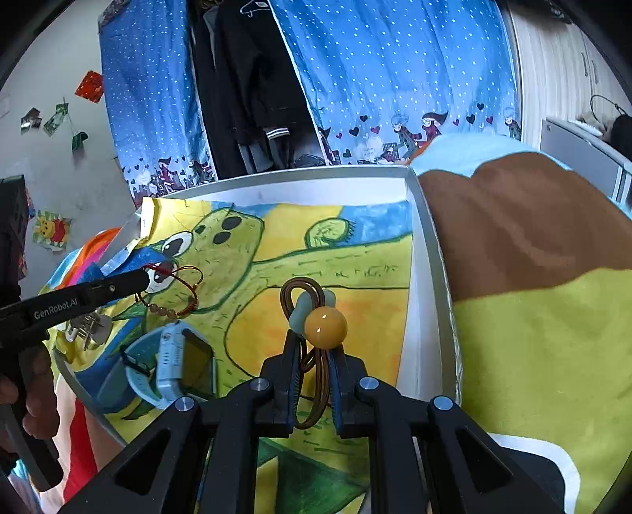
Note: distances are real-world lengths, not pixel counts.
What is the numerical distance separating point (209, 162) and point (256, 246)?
821mm

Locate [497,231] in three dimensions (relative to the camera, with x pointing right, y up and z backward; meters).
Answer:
(0.143, 0.034, -0.144)

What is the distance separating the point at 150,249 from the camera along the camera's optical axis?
0.255 metres

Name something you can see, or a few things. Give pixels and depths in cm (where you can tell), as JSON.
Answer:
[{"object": "bedcover", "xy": [533, 337]}, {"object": "light blue watch", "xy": [170, 359], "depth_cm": 10.5}, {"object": "amber bead", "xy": [326, 327], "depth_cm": 9.0}]

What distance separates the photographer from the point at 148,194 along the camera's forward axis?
98.2 centimetres

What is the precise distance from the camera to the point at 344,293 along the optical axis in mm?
160

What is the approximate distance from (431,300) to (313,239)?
11.0cm

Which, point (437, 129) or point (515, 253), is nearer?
point (515, 253)

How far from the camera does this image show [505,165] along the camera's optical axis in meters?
0.180

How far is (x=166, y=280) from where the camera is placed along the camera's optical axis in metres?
0.209

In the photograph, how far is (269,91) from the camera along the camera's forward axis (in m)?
0.634

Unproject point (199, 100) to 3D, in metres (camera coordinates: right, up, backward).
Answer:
(-0.400, 0.622, -0.629)

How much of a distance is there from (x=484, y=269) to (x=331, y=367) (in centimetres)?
12.0

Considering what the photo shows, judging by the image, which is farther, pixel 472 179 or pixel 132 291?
pixel 472 179

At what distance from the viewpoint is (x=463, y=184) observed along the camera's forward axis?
191 millimetres

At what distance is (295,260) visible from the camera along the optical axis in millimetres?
188

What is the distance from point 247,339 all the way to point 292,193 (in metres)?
0.149

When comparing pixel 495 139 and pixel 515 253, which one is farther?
pixel 495 139
